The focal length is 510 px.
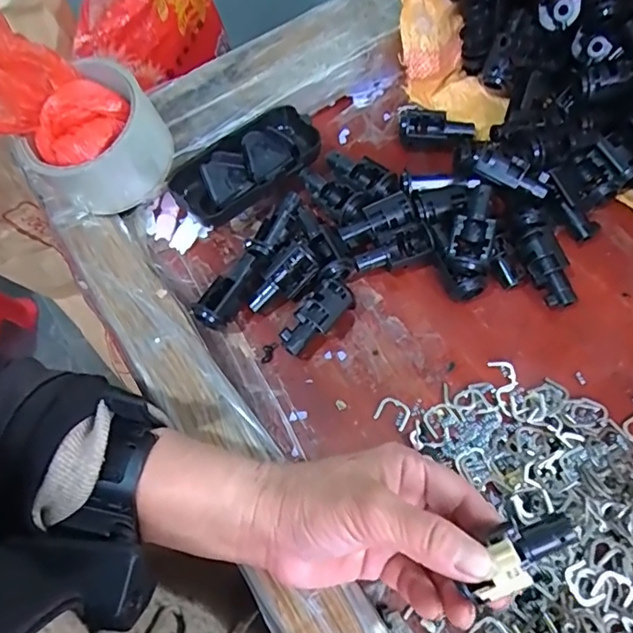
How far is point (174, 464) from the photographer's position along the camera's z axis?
0.241 meters

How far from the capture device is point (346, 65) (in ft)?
1.278

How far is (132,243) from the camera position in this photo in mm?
345

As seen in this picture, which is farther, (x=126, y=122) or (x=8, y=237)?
(x=8, y=237)

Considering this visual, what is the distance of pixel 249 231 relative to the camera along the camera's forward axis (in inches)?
14.43

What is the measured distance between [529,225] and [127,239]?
267 mm

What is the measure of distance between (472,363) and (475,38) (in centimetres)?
25.2

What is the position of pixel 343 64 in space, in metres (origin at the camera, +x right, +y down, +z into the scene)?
(0.020, -0.191, 0.388)

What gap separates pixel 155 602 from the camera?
26.4cm

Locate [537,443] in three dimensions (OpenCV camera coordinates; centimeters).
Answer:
(12.6, 7.2, 29.1)

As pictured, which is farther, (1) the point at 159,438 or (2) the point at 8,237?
(2) the point at 8,237

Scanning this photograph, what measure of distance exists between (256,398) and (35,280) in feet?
2.379

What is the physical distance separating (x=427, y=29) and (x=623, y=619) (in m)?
0.388

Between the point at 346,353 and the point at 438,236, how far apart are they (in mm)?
100

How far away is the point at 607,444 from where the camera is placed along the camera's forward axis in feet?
0.944

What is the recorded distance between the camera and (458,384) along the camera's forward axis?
12.25 inches

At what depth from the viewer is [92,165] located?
1.027 ft

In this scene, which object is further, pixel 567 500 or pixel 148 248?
pixel 148 248

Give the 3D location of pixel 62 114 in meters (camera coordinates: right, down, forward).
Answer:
(-0.155, -0.124, 0.312)

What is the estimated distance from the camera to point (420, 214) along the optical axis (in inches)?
13.45

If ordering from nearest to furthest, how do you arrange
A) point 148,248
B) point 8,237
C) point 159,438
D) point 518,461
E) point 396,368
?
point 159,438
point 518,461
point 396,368
point 148,248
point 8,237

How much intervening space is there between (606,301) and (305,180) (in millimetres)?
216

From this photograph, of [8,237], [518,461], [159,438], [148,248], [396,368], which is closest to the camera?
[159,438]
